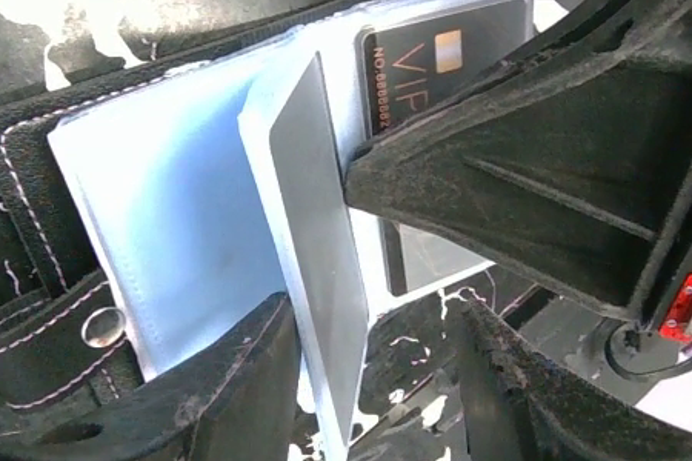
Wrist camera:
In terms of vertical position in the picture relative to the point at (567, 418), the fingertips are further up.
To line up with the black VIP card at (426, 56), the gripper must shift right.
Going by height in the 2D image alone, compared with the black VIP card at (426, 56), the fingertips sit lower.
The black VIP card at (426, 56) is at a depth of 18.4 centimetres.
